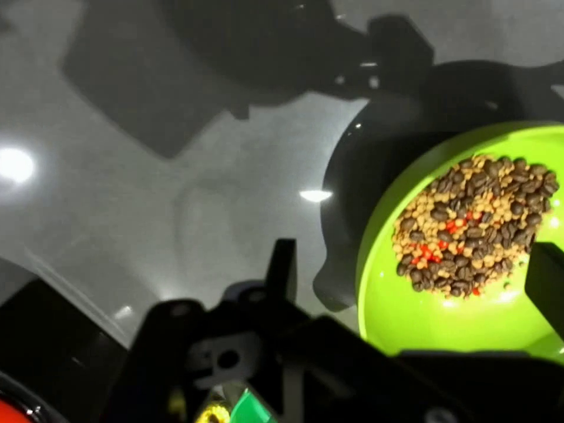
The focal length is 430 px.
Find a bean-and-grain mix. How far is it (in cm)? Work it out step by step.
Location: (468, 224)
Endpoints: (416, 290), (525, 161)
Span in the image = sqrt((525 - 416)^2 + (290 - 161)^2) = 169 px
True span: about 11.5 cm
Distance = focal length * true span / span in the image = 430 * 11.5 / 169 = 29.3 cm
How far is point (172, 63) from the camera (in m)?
0.265
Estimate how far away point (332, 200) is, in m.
0.302
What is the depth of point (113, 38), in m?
0.259
